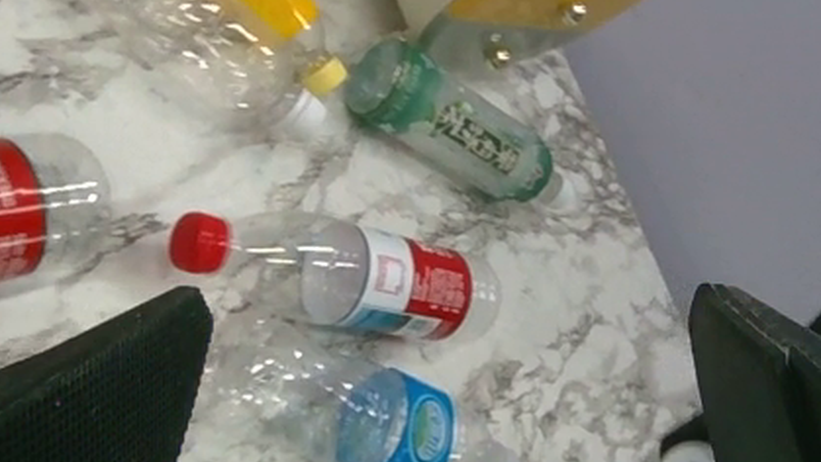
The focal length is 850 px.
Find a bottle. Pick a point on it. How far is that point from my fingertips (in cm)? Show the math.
Where the fingertips would meet: at (446, 302), depth ≈ 14.9 cm
Bottle: at (355, 278), depth ≈ 49.3 cm
Forward = object depth - fingertip depth = 49.3 - 14.9 = 34.4 cm
Right of the fingertips ≈ -6.9 cm
Down from the fingertips ≈ 2.9 cm
Straight-line distance = √(forward² + right² + down²) = √(34.4² + (-6.9)² + 2.9²) = 35.2 cm
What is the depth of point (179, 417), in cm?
13.8
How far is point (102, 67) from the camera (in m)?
0.482
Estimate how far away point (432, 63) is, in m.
0.619
